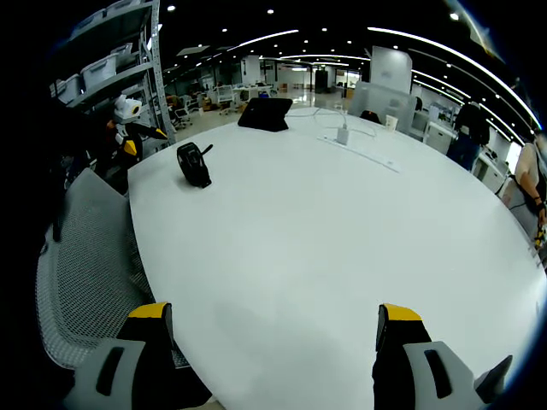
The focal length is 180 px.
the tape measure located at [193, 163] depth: 34.2 cm
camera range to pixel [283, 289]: 20.1 cm
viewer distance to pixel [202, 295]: 19.5 cm
